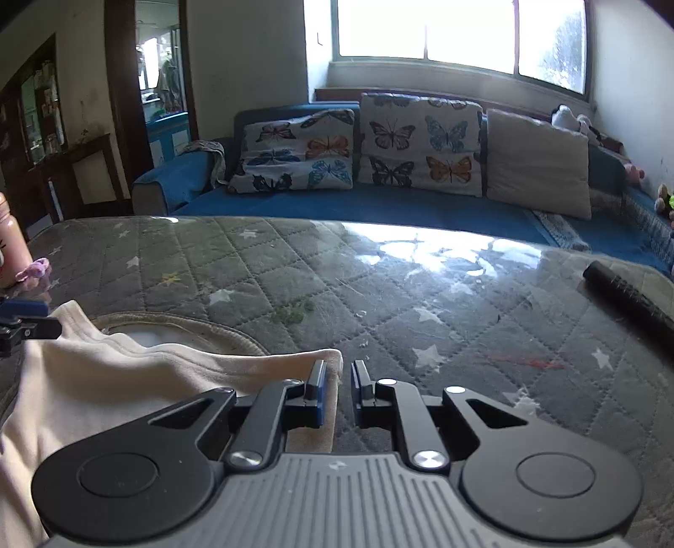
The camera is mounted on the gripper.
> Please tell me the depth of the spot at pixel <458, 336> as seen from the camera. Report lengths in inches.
8.5 in
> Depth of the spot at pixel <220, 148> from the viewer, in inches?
55.5 in
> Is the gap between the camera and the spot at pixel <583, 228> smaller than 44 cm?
No
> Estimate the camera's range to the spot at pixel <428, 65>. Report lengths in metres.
1.704 m
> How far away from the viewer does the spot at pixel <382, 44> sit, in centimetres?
177.1 cm
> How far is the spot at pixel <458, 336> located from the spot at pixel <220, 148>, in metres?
1.582 m
